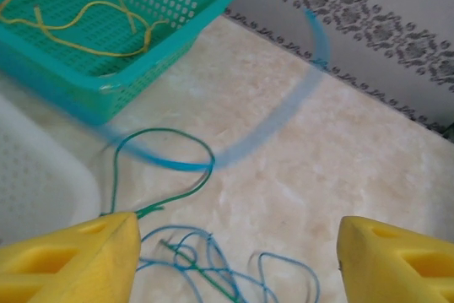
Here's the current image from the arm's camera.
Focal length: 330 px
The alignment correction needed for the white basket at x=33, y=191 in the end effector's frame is 14.0 cm left and 7.6 cm down.
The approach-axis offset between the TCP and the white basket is 10.6 cm.
